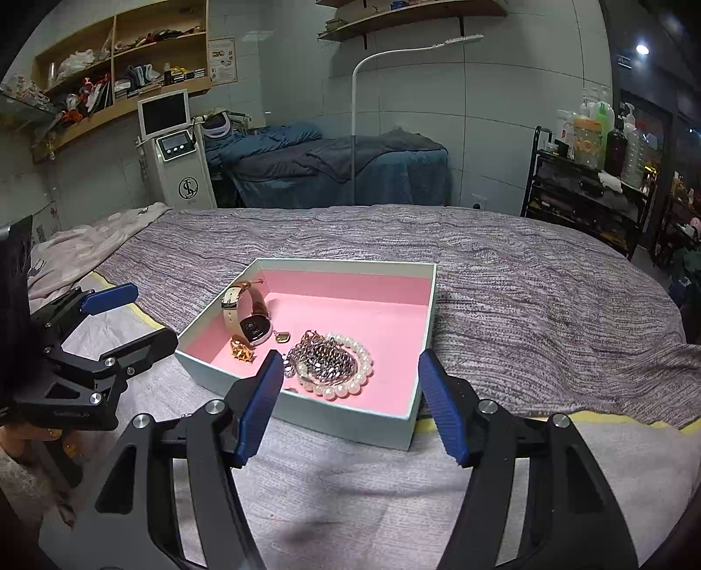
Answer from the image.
1. From where this photo was taken, how far away is the spot at pixel (368,67)? Answer in centimeters. Don't use digits.
one hundred thirty-two centimetres
2. which one is more distant the spot at pixel (167,138) or the spot at pixel (307,253)
the spot at pixel (167,138)
3. the spot at pixel (360,459) vs the spot at pixel (547,166), which is further away
the spot at pixel (547,166)
4. From the camera's point of view, is the spot at pixel (503,208) more than 300 centimetres away?
nope
5. How far apart, point to point, are the spot at pixel (167,138) and the spot at pixel (547,166)? Answer in centimeters. Don't use digits.
one hundred eighty-nine centimetres
6. Checking: how far is the spot at pixel (433,407) from my camera right now? Answer in centimeters. Don't use digits.
nine centimetres
